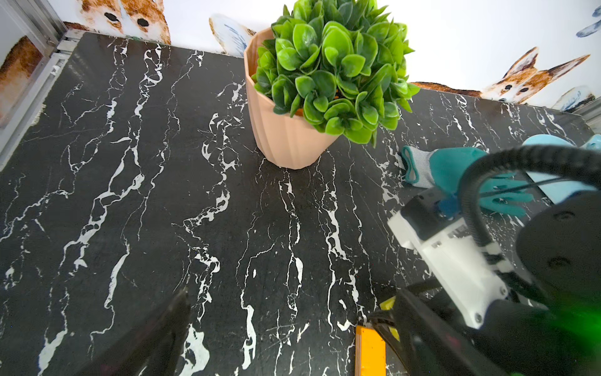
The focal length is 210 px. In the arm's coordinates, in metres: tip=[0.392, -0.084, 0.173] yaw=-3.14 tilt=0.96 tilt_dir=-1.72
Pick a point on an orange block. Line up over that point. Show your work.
Orange block: at (370, 345)
Where the gripper would land: (263, 300)
Error right in the picture: about 0.116 m
Error up in the picture: about -0.041 m
Picture right, in the arm's axes = (cos(yaw), sin(yaw)) = (cos(-3.14), sin(-3.14)) = (-1.000, -0.002)
Picture up, in the arm's axes = (-sin(yaw), cos(yaw)) = (0.002, -1.000)
Move = error right * picture right + error up * picture up = 0.116 * (-1.000, -0.002) + (-0.041) * (0.002, -1.000) = (-0.116, 0.041) m
Target = tip + move = (0.392, -0.084) + (-0.116, 0.041) = (0.276, -0.043) m
Length of the move = sqrt((-0.116)^2 + 0.041^2) = 0.123 m
Lined up to begin with (within 0.02 m)? 0.123 >= 0.02, so no
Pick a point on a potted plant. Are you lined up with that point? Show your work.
Potted plant: at (326, 64)
Where the gripper would land: (263, 300)
Error right in the picture: about 0.025 m
Error up in the picture: about 0.154 m
Picture right, in the arm's axes = (cos(yaw), sin(yaw)) = (cos(-3.14), sin(-3.14)) = (-1.000, -0.002)
Picture up, in the arm's axes = (-sin(yaw), cos(yaw)) = (0.002, -1.000)
Move = error right * picture right + error up * picture up = 0.025 * (-1.000, -0.002) + 0.154 * (0.002, -1.000) = (-0.025, -0.154) m
Target = tip + move = (0.392, -0.084) + (-0.025, -0.154) = (0.367, -0.238) m
Length of the move = sqrt((-0.025)^2 + (-0.154)^2) = 0.156 m
Lined up (within 0.02 m)? 0.156 >= 0.02, so no
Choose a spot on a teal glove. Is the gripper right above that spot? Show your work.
Teal glove: at (437, 167)
Where the gripper would land: (263, 300)
Error right in the picture: about 0.269 m
Error up in the picture: about 0.179 m
Picture right, in the arm's axes = (cos(yaw), sin(yaw)) = (cos(-3.14), sin(-3.14)) = (-1.000, -0.002)
Picture up, in the arm's axes = (-sin(yaw), cos(yaw)) = (0.002, -1.000)
Move = error right * picture right + error up * picture up = 0.269 * (-1.000, -0.002) + 0.179 * (0.002, -1.000) = (-0.269, -0.180) m
Target = tip + move = (0.392, -0.084) + (-0.269, -0.180) = (0.123, -0.264) m
Length of the move = sqrt((-0.269)^2 + (-0.180)^2) = 0.324 m
Lined up (within 0.02 m)? 0.324 >= 0.02, so no
